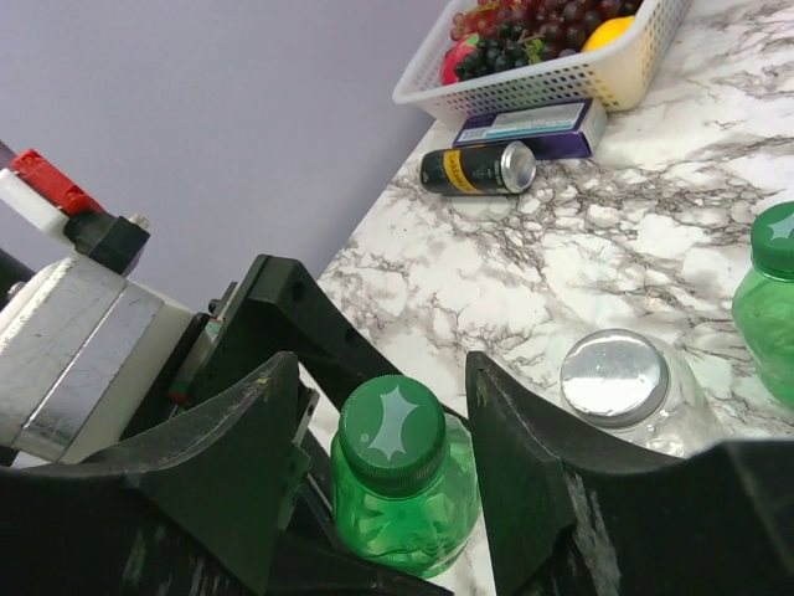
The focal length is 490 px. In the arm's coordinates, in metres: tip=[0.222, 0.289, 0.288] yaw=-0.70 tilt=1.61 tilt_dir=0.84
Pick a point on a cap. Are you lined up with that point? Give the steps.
Cap: pixel (392, 422)
Spot straight below the gripper: (648, 558)
Error right in the picture ~ 0.005 m (measured in the arm's xy plane; from this camera angle, the point appears left of the landing spot)
Error up in the picture ~ -0.022 m (measured in the arm's xy plane; from this camera angle, the point appears above the landing spot)
Picture right, in the arm's axes = (cos(yaw), sin(yaw)) = (cos(-0.70), sin(-0.70)) = (0.765, -0.644)
Picture up, in the arm's axes = (-sin(yaw), cos(yaw)) = (0.644, 0.765)
Move = error right * picture right + error up * picture up = 0.005 * (0.765, -0.644) + (-0.022) * (0.644, 0.765) = (-0.010, -0.020) m
Goal = tip + move = (0.222, 0.289) + (-0.010, -0.020) = (0.212, 0.269) m
Distance to move = sqrt((-0.010)**2 + (-0.020)**2) = 0.022 m
Lined up (within 0.02 m)? 0.022 >= 0.02, so no
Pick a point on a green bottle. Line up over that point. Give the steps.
Green bottle: pixel (406, 493)
Spot straight below the gripper: (648, 558)
Error right in the picture ~ -0.002 m
Error up in the picture ~ -0.035 m (measured in the arm's xy plane; from this camera angle, the point appears above the landing spot)
Picture right, in the arm's axes = (cos(yaw), sin(yaw)) = (cos(-0.70), sin(-0.70)) = (0.765, -0.644)
Picture up, in the arm's axes = (-sin(yaw), cos(yaw)) = (0.644, 0.765)
Move = error right * picture right + error up * picture up = -0.002 * (0.765, -0.644) + (-0.035) * (0.644, 0.765) = (-0.024, -0.025) m
Goal = tip + move = (0.222, 0.289) + (-0.024, -0.025) = (0.198, 0.264) m
Distance to move = sqrt((-0.024)**2 + (-0.025)**2) = 0.035 m
Lined up before moving (within 0.02 m)? 0.035 >= 0.02, so no
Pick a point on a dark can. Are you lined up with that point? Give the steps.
Dark can: pixel (500, 168)
Spot straight below the gripper: (648, 558)
Error right in the picture ~ -0.008 m
Error up in the picture ~ 0.378 m
Picture right, in the arm's axes = (cos(yaw), sin(yaw)) = (cos(-0.70), sin(-0.70)) = (0.765, -0.644)
Picture up, in the arm's axes = (-sin(yaw), cos(yaw)) = (0.644, 0.765)
Move = error right * picture right + error up * picture up = -0.008 * (0.765, -0.644) + 0.378 * (0.644, 0.765) = (0.237, 0.294) m
Goal = tip + move = (0.222, 0.289) + (0.237, 0.294) = (0.459, 0.583) m
Distance to move = sqrt(0.237**2 + 0.294**2) = 0.378 m
Lined up (within 0.02 m)? 0.378 >= 0.02, so no
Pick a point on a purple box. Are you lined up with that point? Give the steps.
Purple box: pixel (566, 129)
Spot straight below the gripper: (648, 558)
Error right in the picture ~ 0.067 m (measured in the arm's xy plane; from this camera angle, the point appears left of the landing spot)
Error up in the picture ~ 0.389 m
Picture right, in the arm's axes = (cos(yaw), sin(yaw)) = (cos(-0.70), sin(-0.70)) = (0.765, -0.644)
Picture up, in the arm's axes = (-sin(yaw), cos(yaw)) = (0.644, 0.765)
Move = error right * picture right + error up * picture up = 0.067 * (0.765, -0.644) + 0.389 * (0.644, 0.765) = (0.302, 0.254) m
Goal = tip + move = (0.222, 0.289) + (0.302, 0.254) = (0.524, 0.543) m
Distance to move = sqrt(0.302**2 + 0.254**2) = 0.395 m
Lined up (within 0.02 m)? 0.395 >= 0.02, so no
